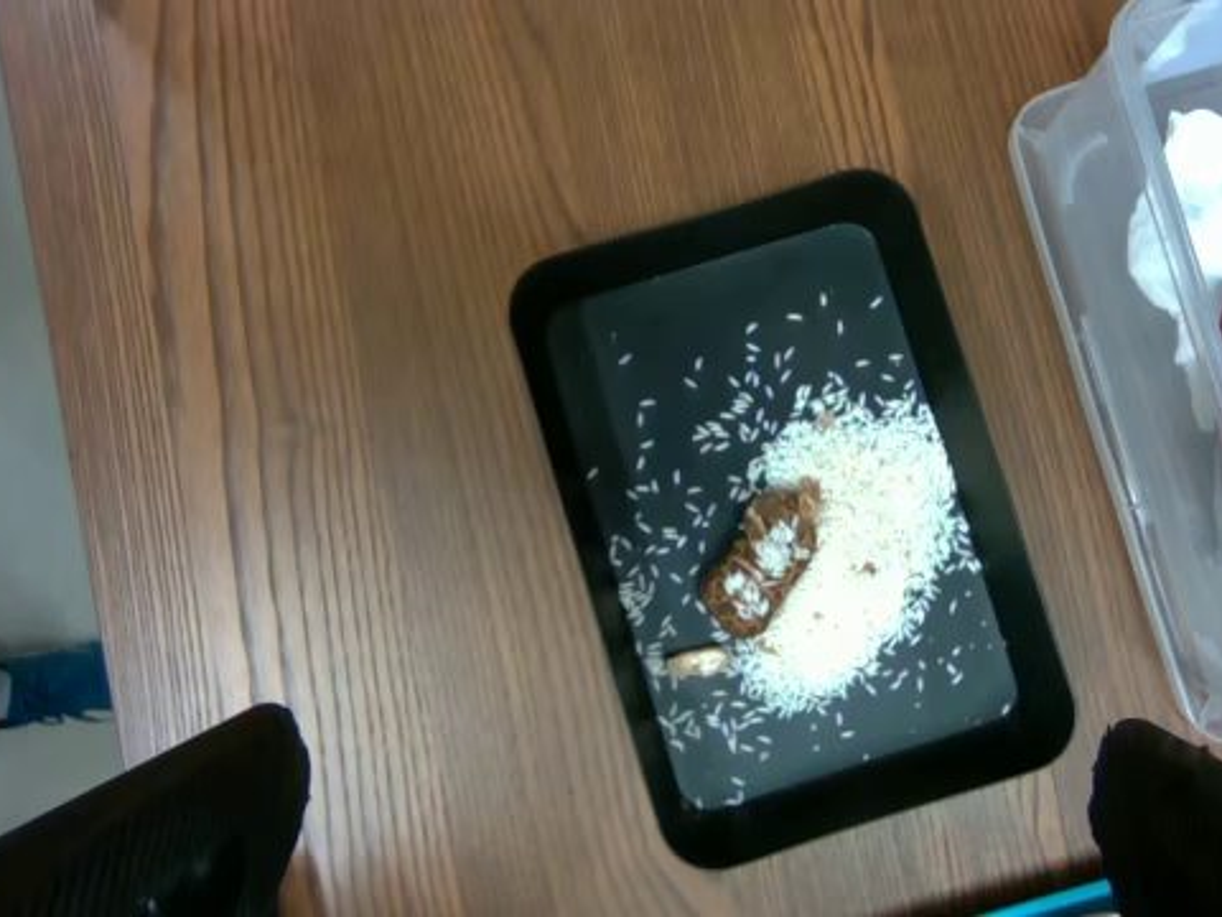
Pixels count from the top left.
I need the width of the black tray located at <701, 306>.
A. 409mm
B. 200mm
C. 48mm
D. 97mm
Answer:
B. 200mm
What's the end-to-end length of the black tray located at <701, 306>?
A. 289mm
B. 134mm
C. 620mm
D. 63mm
Answer:
A. 289mm
what depth is the tub located at <1083, 306> at
A. 645mm
B. 400mm
C. 1040mm
Answer:
B. 400mm
